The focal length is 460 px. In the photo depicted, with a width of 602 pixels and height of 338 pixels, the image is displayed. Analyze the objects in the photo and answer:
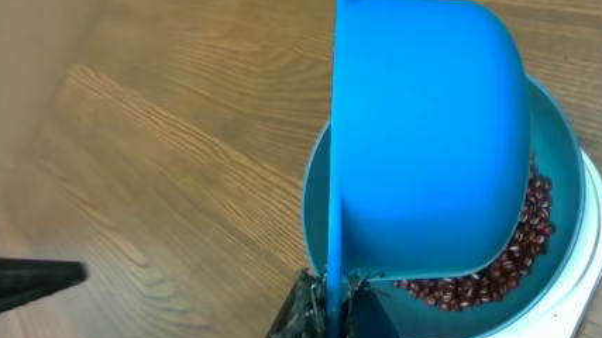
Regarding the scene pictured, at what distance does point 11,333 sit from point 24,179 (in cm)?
26.5

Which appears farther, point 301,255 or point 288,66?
point 288,66

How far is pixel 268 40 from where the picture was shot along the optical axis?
544mm

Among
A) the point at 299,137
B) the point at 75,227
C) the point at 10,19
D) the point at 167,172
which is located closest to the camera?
the point at 299,137

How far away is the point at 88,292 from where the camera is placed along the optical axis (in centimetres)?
61.5

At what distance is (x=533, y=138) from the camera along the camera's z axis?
10.83 inches

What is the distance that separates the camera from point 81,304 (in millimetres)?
617

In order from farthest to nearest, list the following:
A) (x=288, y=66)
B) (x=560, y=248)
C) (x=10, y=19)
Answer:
(x=10, y=19), (x=288, y=66), (x=560, y=248)

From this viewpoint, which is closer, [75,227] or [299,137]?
[299,137]

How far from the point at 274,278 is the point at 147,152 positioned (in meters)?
0.290

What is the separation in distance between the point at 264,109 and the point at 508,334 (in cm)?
33.3

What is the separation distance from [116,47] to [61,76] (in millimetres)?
151

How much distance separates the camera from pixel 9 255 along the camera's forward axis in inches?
30.85

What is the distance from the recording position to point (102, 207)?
65.5 cm

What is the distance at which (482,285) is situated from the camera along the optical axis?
26.9 centimetres

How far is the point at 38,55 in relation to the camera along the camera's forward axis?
2.700 feet

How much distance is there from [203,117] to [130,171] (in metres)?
0.144

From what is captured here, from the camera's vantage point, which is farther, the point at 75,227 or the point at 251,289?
the point at 75,227

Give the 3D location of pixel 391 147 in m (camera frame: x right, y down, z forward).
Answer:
(0.018, -0.004, 0.091)

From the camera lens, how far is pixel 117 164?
665 millimetres

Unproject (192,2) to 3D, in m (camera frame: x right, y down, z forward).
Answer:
(-0.160, -0.249, 0.678)

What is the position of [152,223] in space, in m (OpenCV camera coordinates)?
(-0.176, 0.064, 0.575)

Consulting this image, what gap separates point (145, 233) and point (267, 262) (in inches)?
7.98
